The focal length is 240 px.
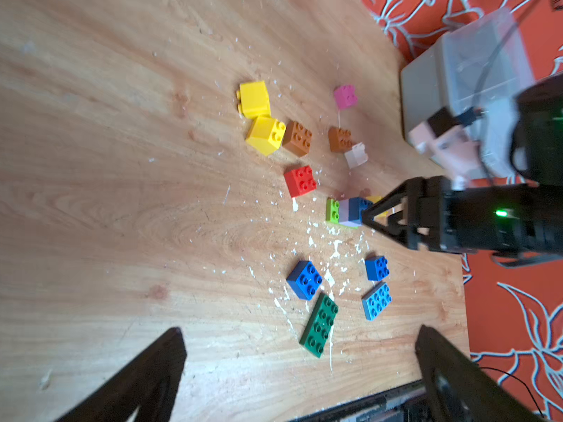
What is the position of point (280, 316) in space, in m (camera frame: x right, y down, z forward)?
(0.000, 0.114, 0.279)

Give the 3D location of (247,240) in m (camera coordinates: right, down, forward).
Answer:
(-0.037, 0.030, 0.267)

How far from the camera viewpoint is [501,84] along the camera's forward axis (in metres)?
0.385

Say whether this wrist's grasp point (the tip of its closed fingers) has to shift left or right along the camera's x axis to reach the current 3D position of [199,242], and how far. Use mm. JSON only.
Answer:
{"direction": "left", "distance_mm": 86}

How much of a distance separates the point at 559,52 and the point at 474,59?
14.11 inches

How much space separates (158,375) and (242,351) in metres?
0.180

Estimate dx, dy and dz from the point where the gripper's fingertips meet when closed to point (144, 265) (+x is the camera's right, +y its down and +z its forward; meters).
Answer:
(-0.122, -0.005, 0.113)

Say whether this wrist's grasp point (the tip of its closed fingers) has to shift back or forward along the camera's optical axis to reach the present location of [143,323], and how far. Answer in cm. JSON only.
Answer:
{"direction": "forward", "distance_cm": 10.7}

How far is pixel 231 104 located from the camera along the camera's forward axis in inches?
10.89

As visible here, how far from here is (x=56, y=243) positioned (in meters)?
0.181

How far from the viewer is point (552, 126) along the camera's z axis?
14.7 centimetres

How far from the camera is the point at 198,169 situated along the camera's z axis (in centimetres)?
24.6

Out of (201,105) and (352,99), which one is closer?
(201,105)

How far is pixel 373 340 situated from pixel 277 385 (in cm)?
18.6

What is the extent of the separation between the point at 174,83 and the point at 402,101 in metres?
0.524

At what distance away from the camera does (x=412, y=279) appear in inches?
18.36

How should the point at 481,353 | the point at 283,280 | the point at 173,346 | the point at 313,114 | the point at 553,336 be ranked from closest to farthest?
1. the point at 173,346
2. the point at 283,280
3. the point at 313,114
4. the point at 553,336
5. the point at 481,353

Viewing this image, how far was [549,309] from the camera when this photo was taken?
0.528 meters

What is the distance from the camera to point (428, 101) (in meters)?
0.483

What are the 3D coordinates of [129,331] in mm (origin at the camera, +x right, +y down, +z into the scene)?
(-119, 89, 198)

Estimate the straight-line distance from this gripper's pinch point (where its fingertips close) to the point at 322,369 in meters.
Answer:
0.256

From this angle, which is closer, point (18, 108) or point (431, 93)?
point (18, 108)

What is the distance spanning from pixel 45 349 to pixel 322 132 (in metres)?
0.357

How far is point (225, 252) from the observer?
0.251 m

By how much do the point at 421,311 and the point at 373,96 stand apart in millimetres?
427

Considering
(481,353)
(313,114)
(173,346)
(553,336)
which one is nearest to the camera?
(173,346)

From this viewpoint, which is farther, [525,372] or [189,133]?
[525,372]
